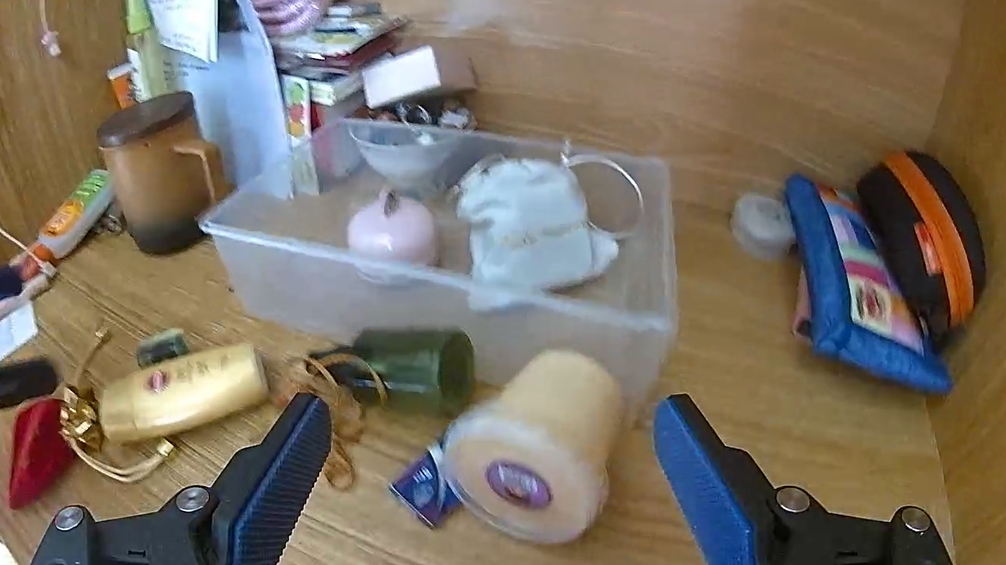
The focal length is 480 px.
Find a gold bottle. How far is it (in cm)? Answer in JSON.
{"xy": [183, 394], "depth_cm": 20.6}
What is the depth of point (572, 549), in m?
0.185
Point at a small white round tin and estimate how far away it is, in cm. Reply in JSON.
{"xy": [761, 220], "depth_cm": 35.0}
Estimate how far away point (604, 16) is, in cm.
34.1
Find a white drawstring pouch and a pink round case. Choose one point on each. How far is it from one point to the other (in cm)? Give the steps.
White drawstring pouch: pixel (533, 220), depth: about 28.3 cm
Pink round case: pixel (392, 232), depth: about 29.3 cm
Offset in the image plane: about 8.6 cm
Depth offset = 29.3 - 28.3 = 1.0 cm
Total distance = sqrt(offset in the image plane^2 + depth offset^2) = sqrt(8.6^2 + 1.0^2) = 8.7 cm
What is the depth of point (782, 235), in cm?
33.9
